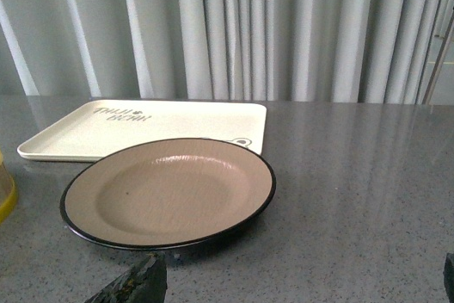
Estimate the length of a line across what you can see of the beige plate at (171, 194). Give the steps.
Physical size ≈ 21.8 cm
Opposite edges: (61, 215), (272, 173)
Size in the image = √((272 - 61)² + (215 - 173)²) = 215 px
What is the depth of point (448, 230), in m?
0.39
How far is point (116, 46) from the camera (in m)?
0.78
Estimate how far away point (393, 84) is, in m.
0.79
